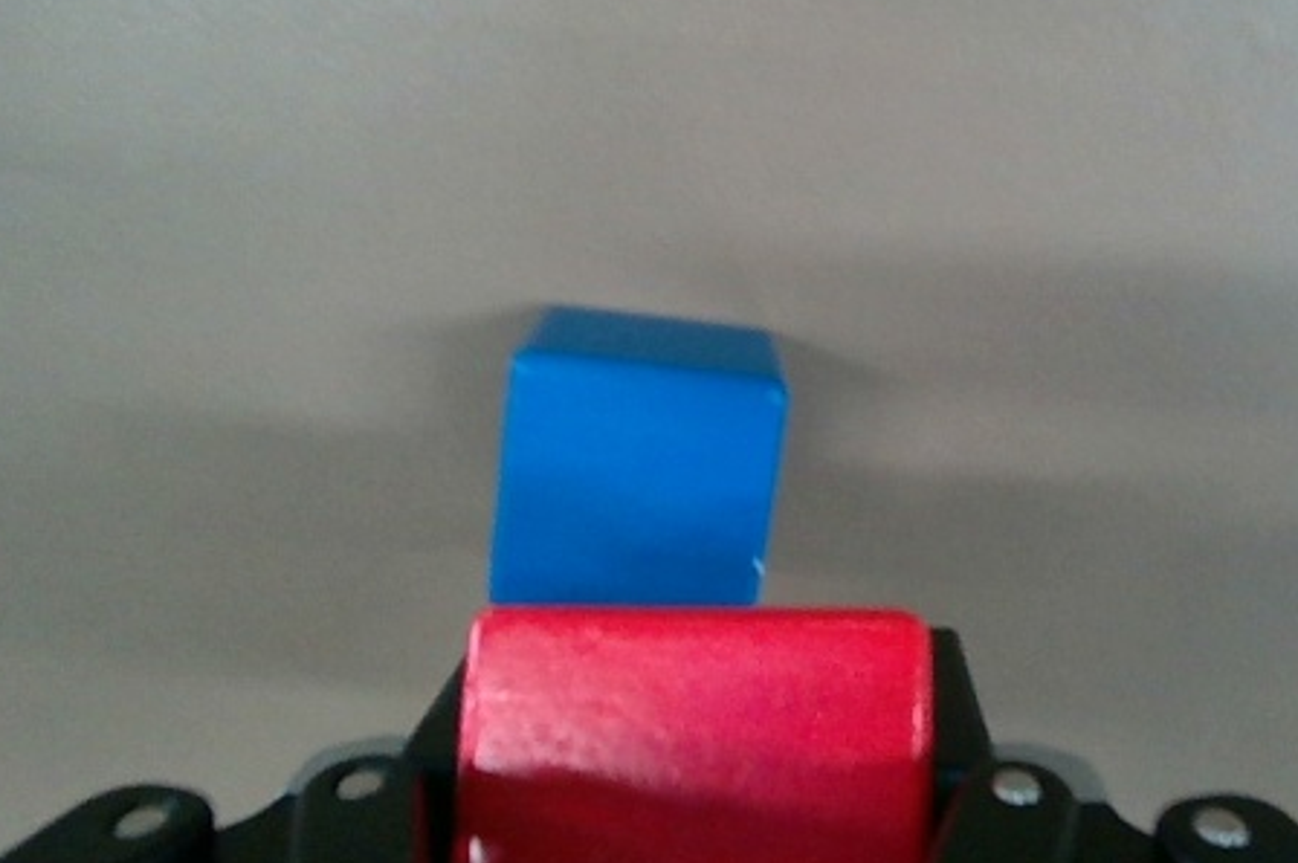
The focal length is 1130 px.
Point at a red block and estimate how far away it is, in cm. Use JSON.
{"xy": [693, 786], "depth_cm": 11.9}
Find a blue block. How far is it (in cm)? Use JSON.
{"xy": [641, 421], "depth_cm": 20.4}
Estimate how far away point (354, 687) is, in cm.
25.6
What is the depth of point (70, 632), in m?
0.248
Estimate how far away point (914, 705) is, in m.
0.124
